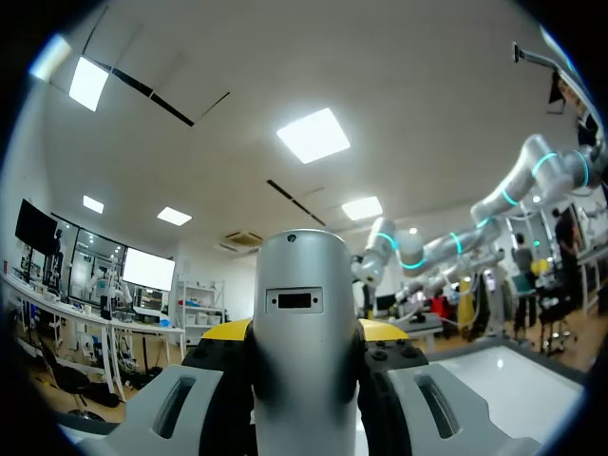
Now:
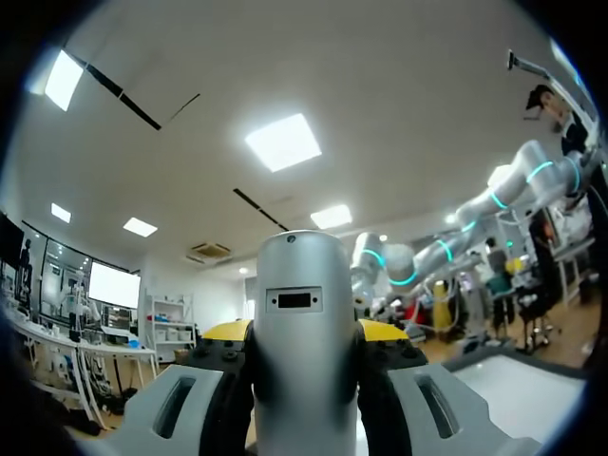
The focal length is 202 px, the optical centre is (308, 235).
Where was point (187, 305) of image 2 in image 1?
[218, 291]
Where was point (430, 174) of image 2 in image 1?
[458, 167]
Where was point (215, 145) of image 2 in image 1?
[247, 139]
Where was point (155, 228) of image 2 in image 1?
[189, 217]
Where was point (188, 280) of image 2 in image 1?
[220, 267]
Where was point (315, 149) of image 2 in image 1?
[345, 142]
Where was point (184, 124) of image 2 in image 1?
[217, 120]
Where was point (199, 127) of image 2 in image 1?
[231, 123]
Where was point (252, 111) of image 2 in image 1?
[281, 107]
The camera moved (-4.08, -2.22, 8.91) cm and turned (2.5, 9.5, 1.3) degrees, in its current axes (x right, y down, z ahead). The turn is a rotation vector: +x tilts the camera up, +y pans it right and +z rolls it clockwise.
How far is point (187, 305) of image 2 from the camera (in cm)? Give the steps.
In image 1: (218, 291)
Lens distortion: too large to triangulate
Estimated depth ≈ 415.2 cm
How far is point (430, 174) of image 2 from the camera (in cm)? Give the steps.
In image 1: (458, 167)
Lens distortion: too large to triangulate
Estimated depth ≈ 257.8 cm
